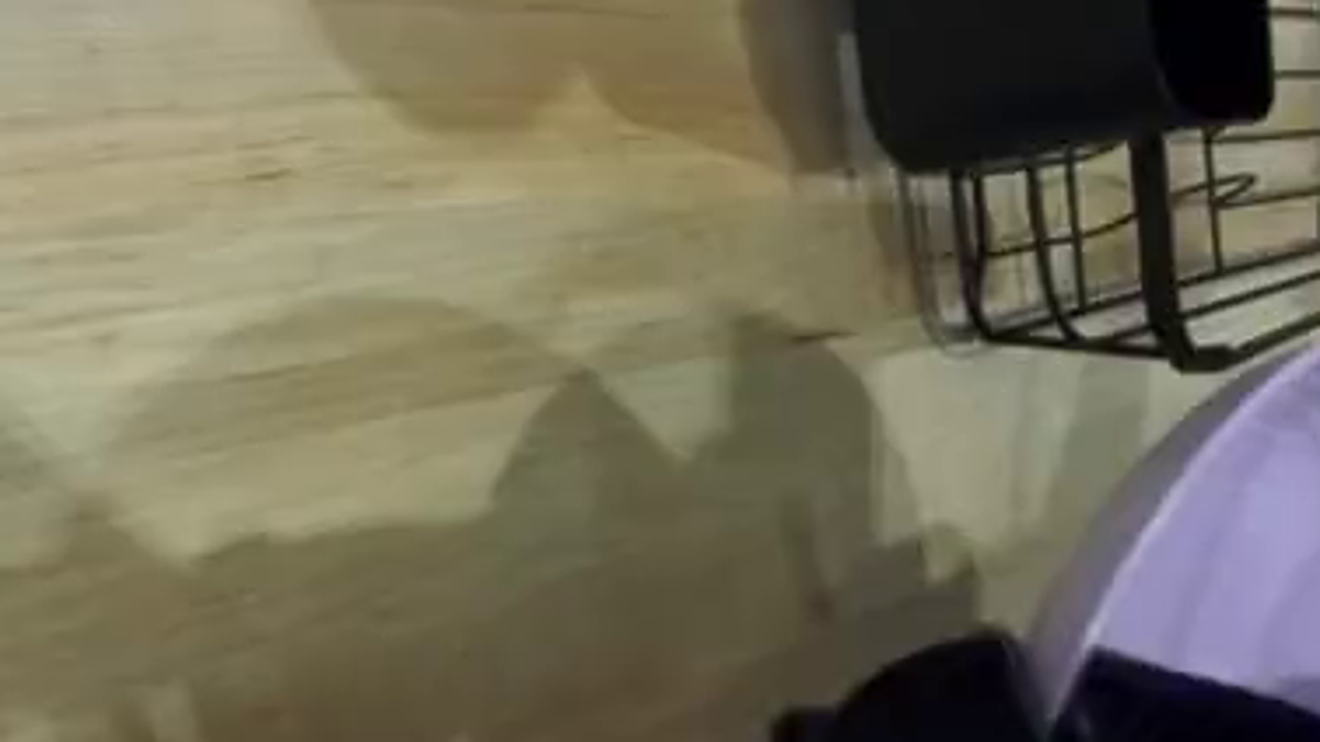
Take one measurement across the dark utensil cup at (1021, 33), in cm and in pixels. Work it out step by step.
True size: about 10.3 cm
Endpoints: (860, 45), (1265, 17)
Apparent size = sqrt((1265 - 860)^2 + (45 - 17)^2) = 406 px
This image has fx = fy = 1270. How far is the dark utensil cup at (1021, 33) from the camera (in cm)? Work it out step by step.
Depth = focal length * true size / apparent size = 1270 * 10.3 / 406 = 32.2 cm
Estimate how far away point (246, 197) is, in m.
0.270
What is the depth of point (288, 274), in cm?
27.7
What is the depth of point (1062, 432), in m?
0.498
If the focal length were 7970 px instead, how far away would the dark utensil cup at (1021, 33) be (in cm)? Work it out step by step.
Depth = focal length * true size / apparent size = 7970 * 10.3 / 406 = 202.2 cm
